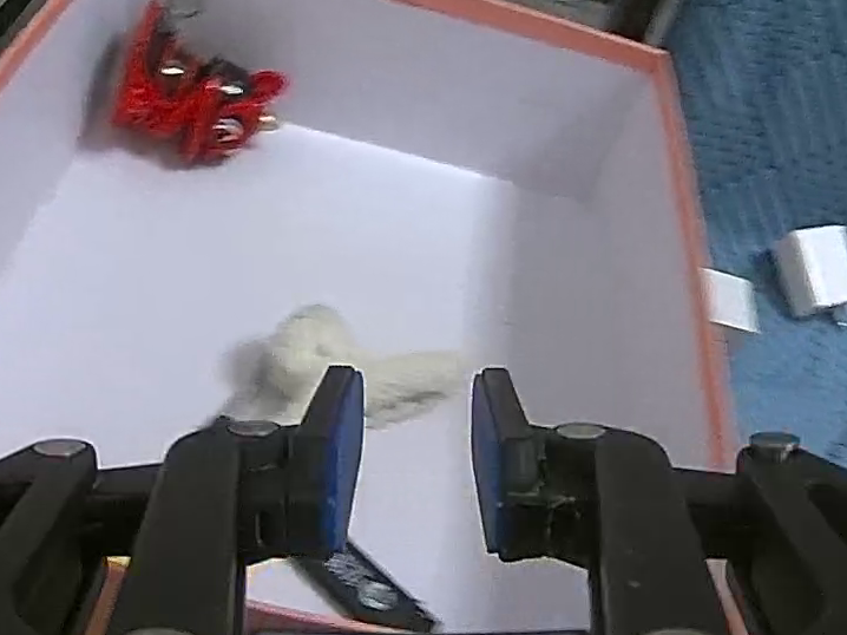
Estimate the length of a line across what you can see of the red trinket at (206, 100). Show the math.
Actual size ≈ 8.0 cm
Opposite edges: (126, 56), (259, 129)
Size in pixels = √((259 − 126)² + (129 − 56)²) = 152 px
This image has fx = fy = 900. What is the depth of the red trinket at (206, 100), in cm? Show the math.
Distance from the camera = focal length × actual size / size in pixels = 900 × 8.0 / 152 = 47.4 cm
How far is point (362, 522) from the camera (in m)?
0.355
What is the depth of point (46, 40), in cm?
37.7
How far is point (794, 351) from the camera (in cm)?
49.8
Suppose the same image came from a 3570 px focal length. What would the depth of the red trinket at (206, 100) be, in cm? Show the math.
Distance from the camera = focal length × actual size / size in pixels = 3570 × 8.0 / 152 = 187.9 cm
